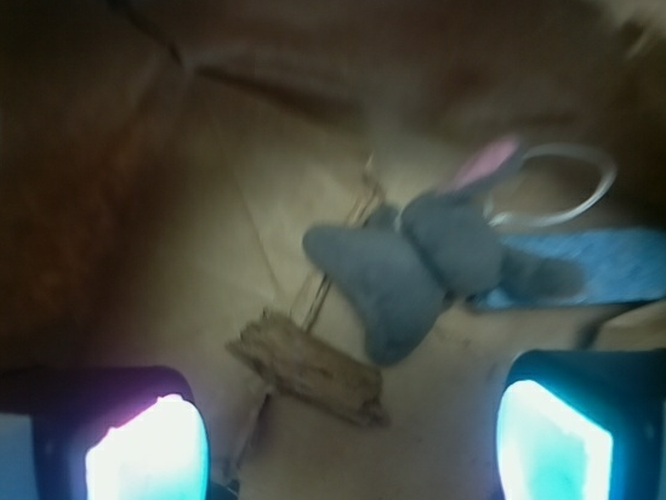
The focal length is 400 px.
How far into the scene is the spot at pixel 300,307, counting from the camera?
Around 0.157 m

Please tell me the depth of the spot at pixel 426,425 as seen from the camera.
Around 0.151 m

Relative to the camera, is the spot at pixel 333,419 farther off than the spot at pixel 580,209? Answer yes or no.
Yes

Say whether the spot at pixel 279,56 is located less than 0.2 m from the camera that shot this. Answer yes or no.
Yes

Guess how far the spot at pixel 495,317 is from the lens.
Around 0.148 m

What depth does the camera see the spot at pixel 356,261 at?
Around 0.132 m

